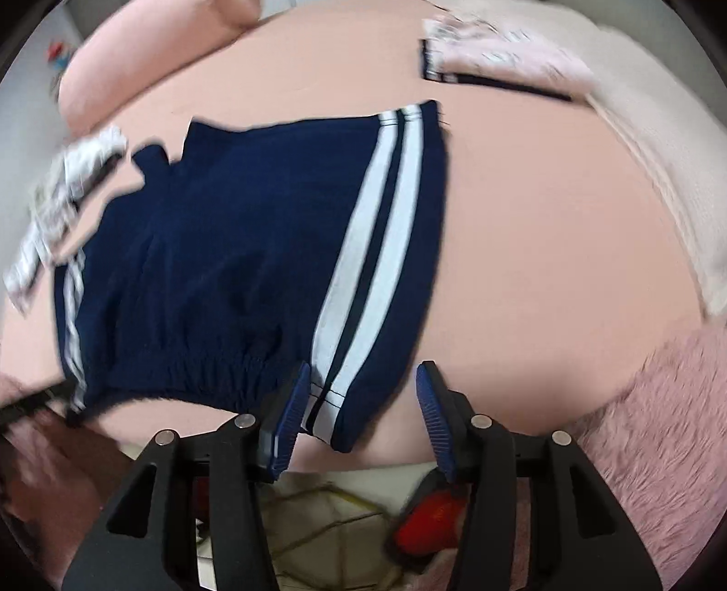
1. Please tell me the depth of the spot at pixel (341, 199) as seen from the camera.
17.7 centimeters
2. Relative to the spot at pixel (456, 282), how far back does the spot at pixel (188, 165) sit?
2.7 centimeters
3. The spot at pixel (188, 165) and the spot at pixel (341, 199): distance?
14.8 centimeters
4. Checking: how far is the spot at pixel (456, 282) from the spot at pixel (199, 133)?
24.9 centimeters
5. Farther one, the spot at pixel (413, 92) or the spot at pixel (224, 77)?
The spot at pixel (224, 77)
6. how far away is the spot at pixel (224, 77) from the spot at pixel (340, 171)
49.4 centimeters
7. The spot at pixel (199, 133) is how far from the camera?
19.8 centimeters
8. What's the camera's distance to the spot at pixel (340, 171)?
18.5 centimeters
